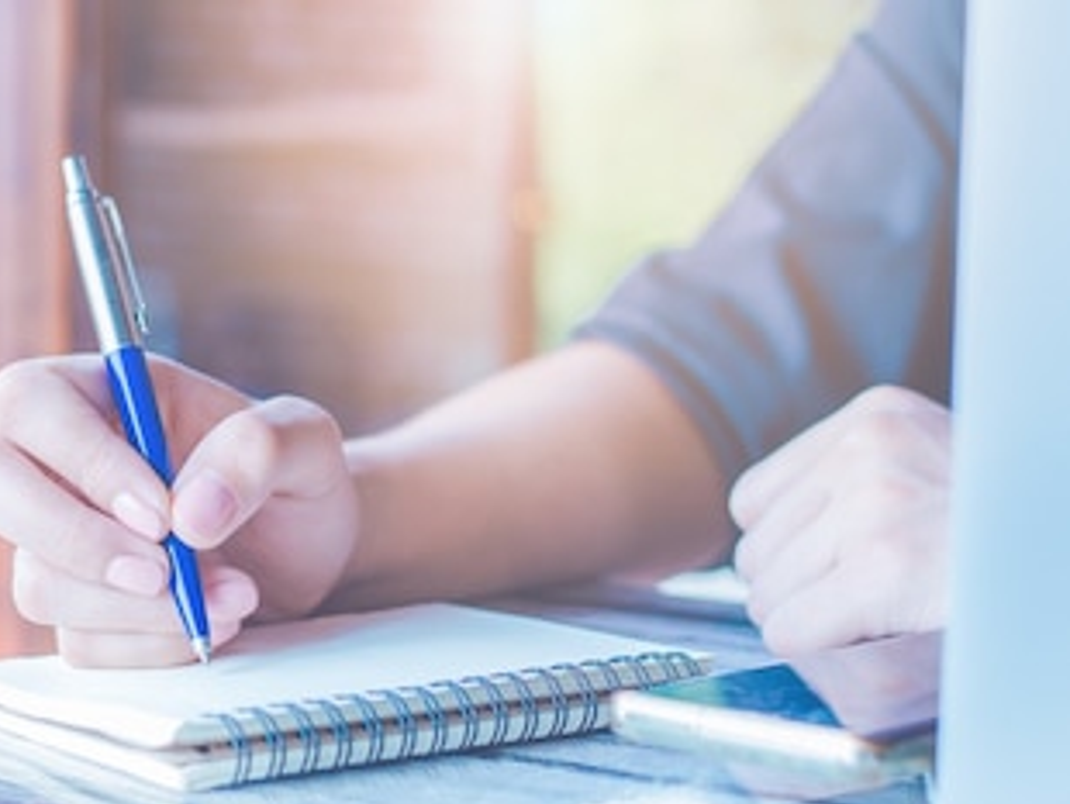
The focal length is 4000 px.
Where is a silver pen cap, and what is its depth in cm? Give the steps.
Pixel: (101, 260)
Edges: (74, 157), (125, 343)
Apparent size = sqrt((125 - 74)^2 + (343 - 157)^2) = 193 px
Real size ≈ 5.6 cm
Distance from the camera = focal length * real size / apparent size = 4000 * 5.6 / 193 = 116.1 cm
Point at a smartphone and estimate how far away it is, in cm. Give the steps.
Pixel: (802, 712)
Edges: (612, 722), (937, 705)
Apparent size = sqrt((937 - 612)^2 + (722 - 705)^2) = 325 px
Real size ≈ 7.7 cm
Distance from the camera = focal length * real size / apparent size = 4000 * 7.7 / 325 = 94.8 cm
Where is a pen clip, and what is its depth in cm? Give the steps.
Pixel: (125, 267)
Edges: (105, 194), (143, 336)
Apparent size = sqrt((143 - 105)^2 + (336 - 194)^2) = 147 px
Real size ≈ 4.2 cm
Distance from the camera = focal length * real size / apparent size = 4000 * 4.2 / 147 = 114.3 cm
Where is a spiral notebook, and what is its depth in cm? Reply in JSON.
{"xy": [315, 695], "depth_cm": 103.6}
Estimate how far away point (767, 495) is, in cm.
120.9
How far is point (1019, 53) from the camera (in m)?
0.893
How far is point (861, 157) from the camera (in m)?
1.682
